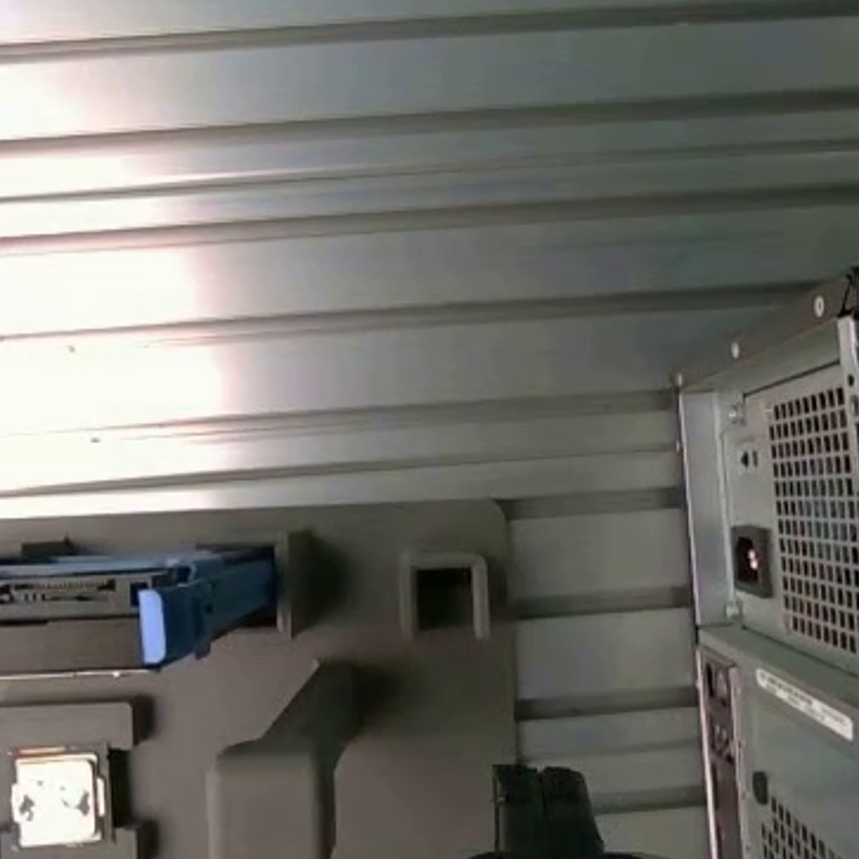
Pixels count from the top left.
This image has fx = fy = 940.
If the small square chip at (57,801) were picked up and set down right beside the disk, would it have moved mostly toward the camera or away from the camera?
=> toward the camera
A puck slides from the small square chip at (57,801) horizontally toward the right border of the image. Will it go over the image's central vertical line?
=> yes
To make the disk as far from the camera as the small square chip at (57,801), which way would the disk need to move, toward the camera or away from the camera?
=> away from the camera
